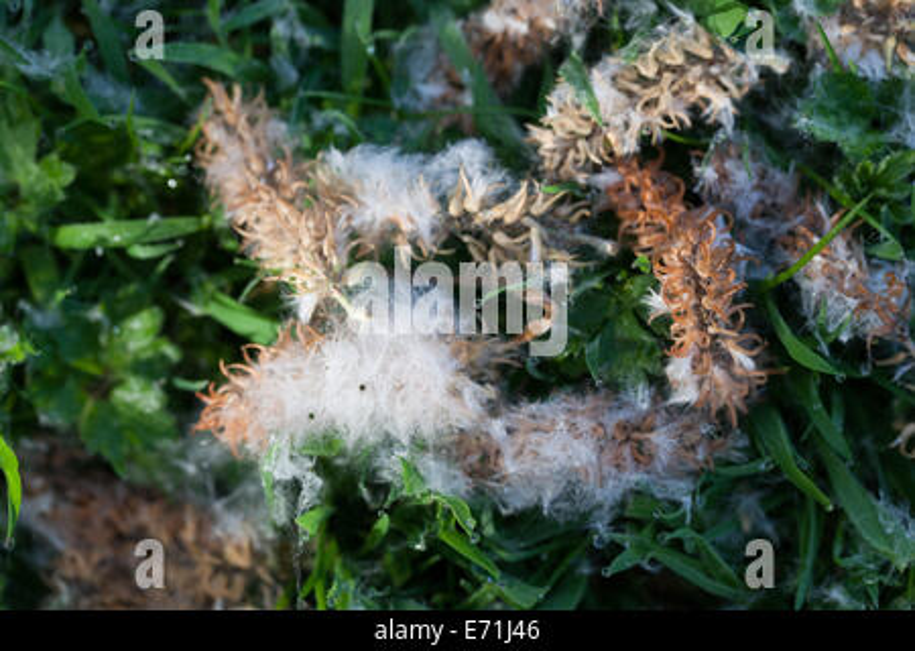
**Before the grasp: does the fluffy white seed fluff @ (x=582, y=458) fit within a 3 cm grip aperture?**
yes

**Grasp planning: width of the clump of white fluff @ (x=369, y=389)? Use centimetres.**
1.8

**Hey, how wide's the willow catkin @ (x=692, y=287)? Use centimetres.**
1.3

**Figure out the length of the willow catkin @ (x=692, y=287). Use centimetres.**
4.1

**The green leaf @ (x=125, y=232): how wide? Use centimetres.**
0.4

